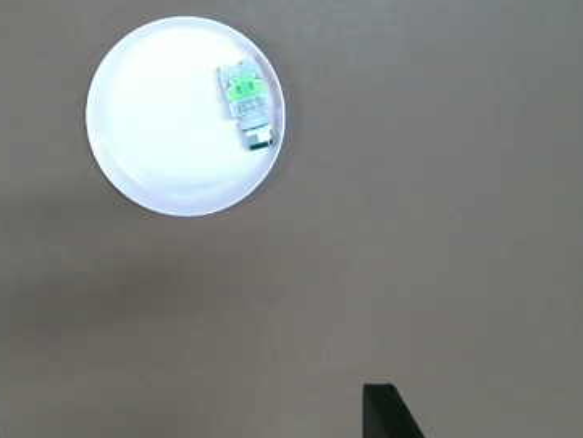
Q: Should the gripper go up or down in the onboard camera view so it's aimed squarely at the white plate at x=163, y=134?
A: Up.
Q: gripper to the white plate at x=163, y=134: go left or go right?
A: Easy: left.
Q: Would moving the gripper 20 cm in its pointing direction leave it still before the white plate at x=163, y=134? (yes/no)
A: Yes.
